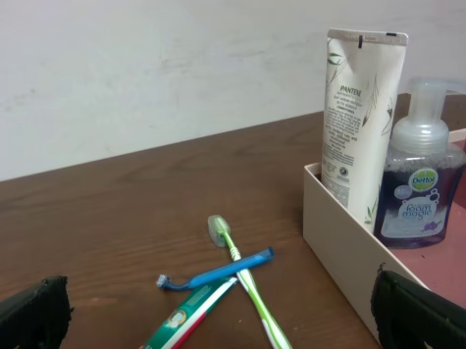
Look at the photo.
<question>Should the operator aim the camera further right or left to push the tube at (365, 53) out of the frame sooner? Return JSON.</question>
<answer>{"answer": "left"}</answer>
<question>If the tube were pushed farther away from the gripper in the camera view, which side of the gripper would it end up on, right or left? Return JSON.</question>
<answer>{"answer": "right"}</answer>
<question>If someone looks at a mirrored copy of this photo, which side, right or left, should they search for the bottle at (426, 161)? Return JSON.</question>
<answer>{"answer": "left"}</answer>
